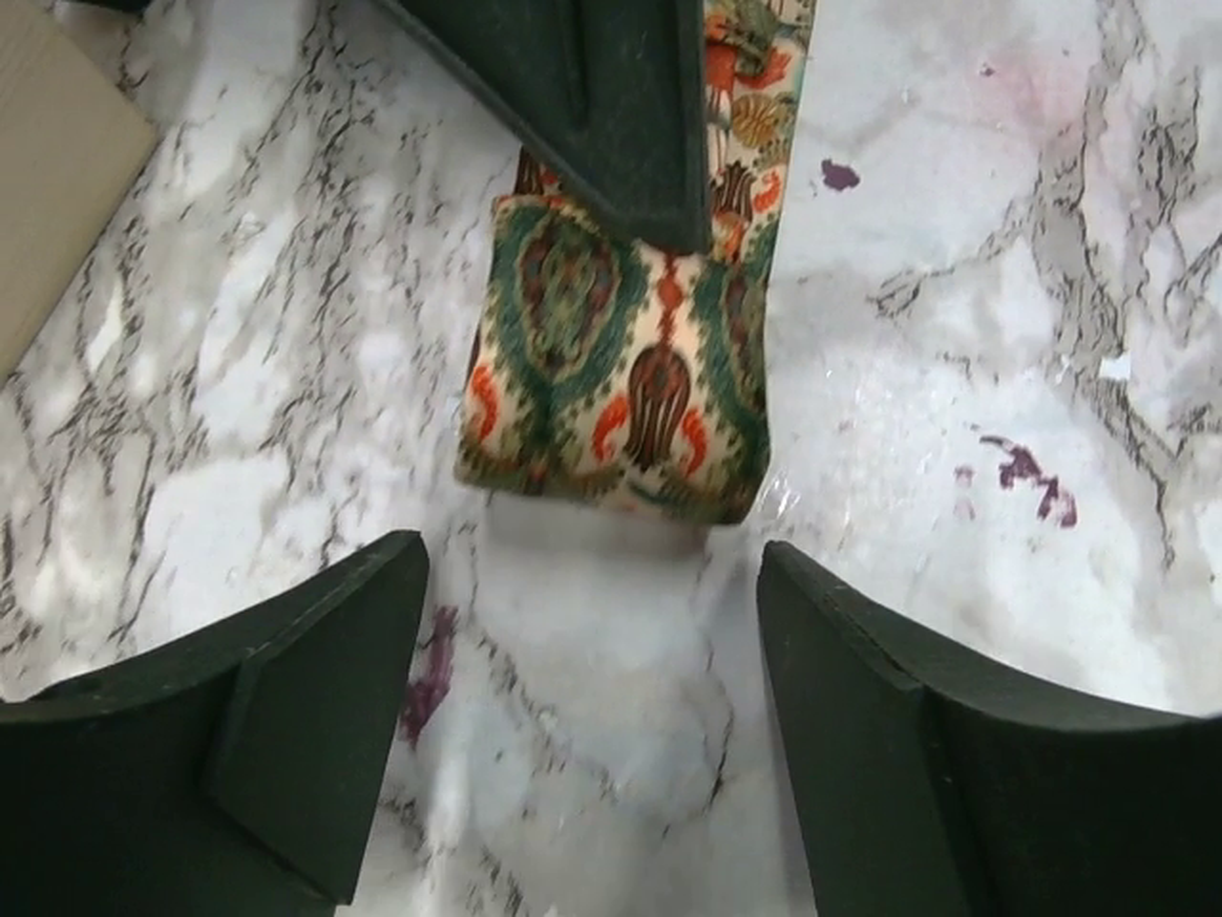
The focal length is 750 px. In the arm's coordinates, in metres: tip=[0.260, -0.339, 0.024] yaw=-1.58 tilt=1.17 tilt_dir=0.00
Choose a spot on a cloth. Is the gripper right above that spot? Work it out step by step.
Cloth: at (617, 396)
Going straight down, the gripper lands at: (586, 567)
Offset right in the picture ≈ 0.008 m
Offset up in the picture ≈ 0.023 m
Picture right, in the arm's axes = (cos(yaw), sin(yaw)) = (cos(-1.58), sin(-1.58)) = (-0.009, -1.000)
Picture up, in the arm's axes = (-sin(yaw), cos(yaw)) = (1.000, -0.009)
Move = offset right × picture right + offset up × picture up = 0.008 × (-0.009, -1.000) + 0.023 × (1.000, -0.009) = (0.023, -0.008) m
Target = tip + move = (0.260, -0.339) + (0.023, -0.008) = (0.283, -0.347) m
Length of the move = √(0.023² + (-0.008)²) = 0.024 m
Lined up (within 0.02 m)? 0.024 ≥ 0.02, so no
